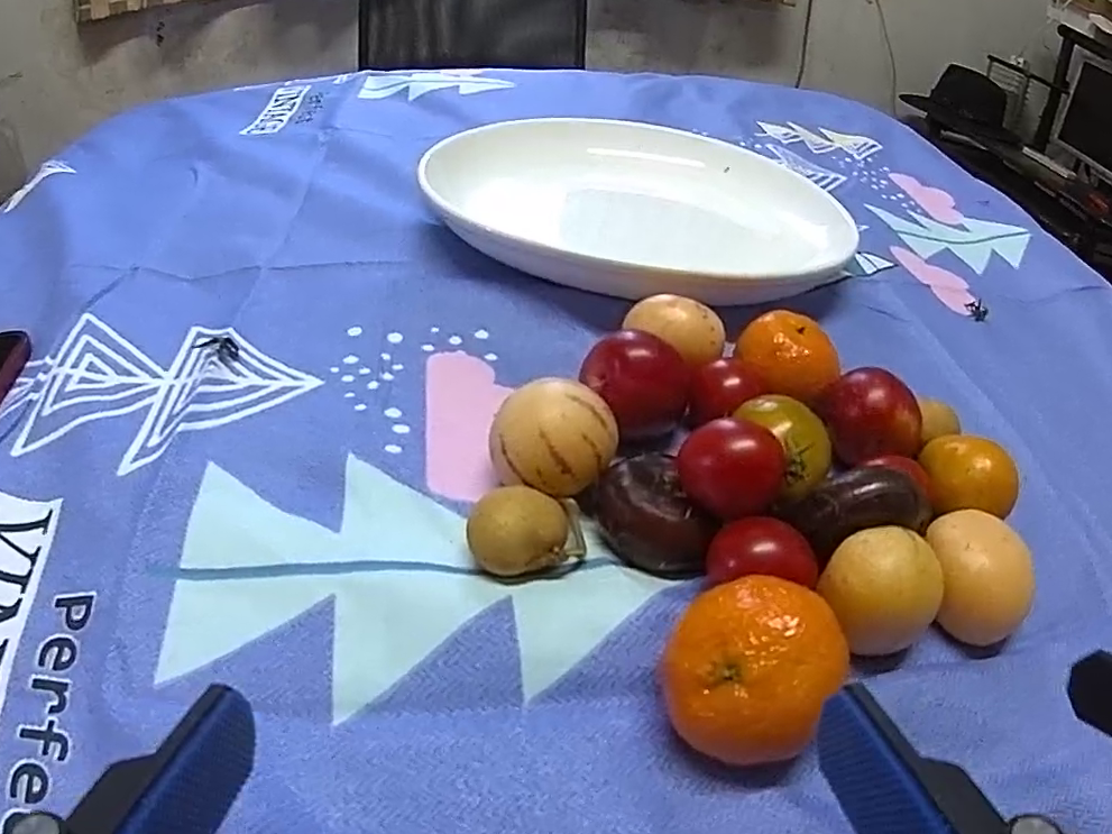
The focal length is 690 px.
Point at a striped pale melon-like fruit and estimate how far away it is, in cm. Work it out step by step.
Position in the image: (554, 433)
Opposite edges: (494, 421), (615, 450)
Size in pixels = √((615 - 494)² + (450 - 421)²) = 124 px
Actual size ≈ 3.8 cm
Distance = focal length × actual size / size in pixels = 690 × 3.8 / 124 = 21.1 cm
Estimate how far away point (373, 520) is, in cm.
21.3
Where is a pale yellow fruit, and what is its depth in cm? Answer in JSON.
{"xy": [984, 560], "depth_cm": 18.0}
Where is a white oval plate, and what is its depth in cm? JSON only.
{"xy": [630, 210], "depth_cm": 40.1}
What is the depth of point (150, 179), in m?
0.427
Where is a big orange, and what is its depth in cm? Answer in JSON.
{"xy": [754, 657], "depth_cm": 14.5}
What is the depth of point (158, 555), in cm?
19.6
